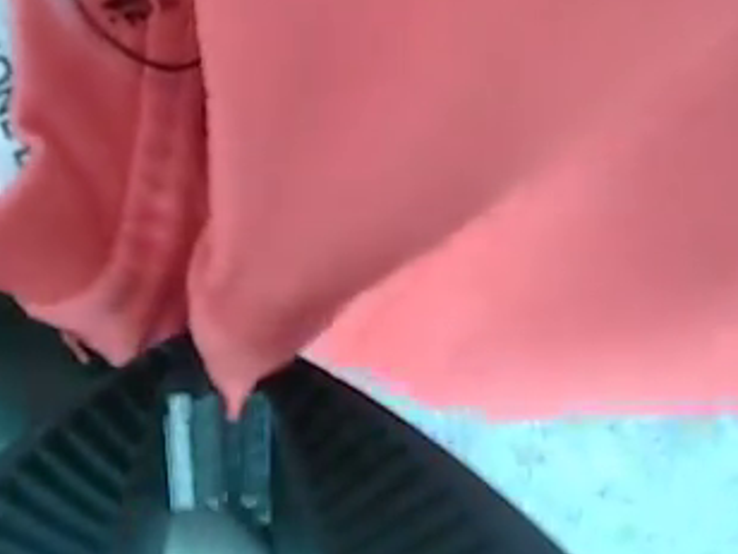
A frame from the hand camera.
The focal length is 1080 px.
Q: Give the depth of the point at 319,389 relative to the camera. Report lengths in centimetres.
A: 12.0 cm
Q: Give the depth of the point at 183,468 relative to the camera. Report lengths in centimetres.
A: 11.8 cm
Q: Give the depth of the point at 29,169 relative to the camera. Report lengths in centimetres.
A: 10.6 cm
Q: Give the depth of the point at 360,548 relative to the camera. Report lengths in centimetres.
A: 9.7 cm
